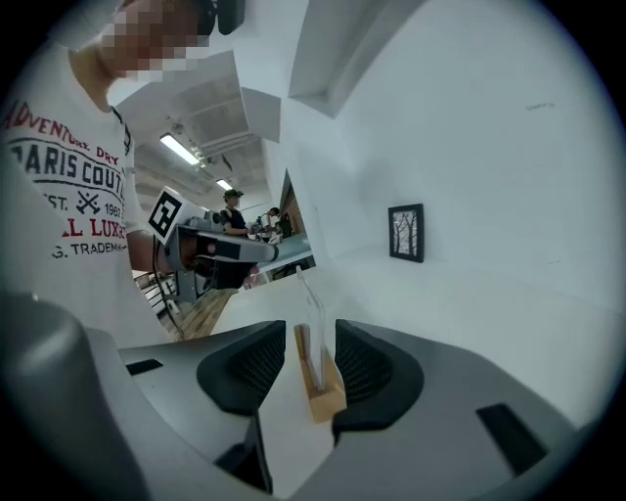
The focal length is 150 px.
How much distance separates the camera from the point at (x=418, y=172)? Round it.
around 0.29 m
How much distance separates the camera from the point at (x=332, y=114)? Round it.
around 0.49 m
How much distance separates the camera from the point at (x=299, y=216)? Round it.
around 2.08 m
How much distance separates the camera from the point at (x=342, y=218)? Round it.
around 0.56 m
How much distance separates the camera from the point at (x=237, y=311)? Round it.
around 0.38 m
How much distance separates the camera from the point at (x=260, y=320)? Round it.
around 0.32 m
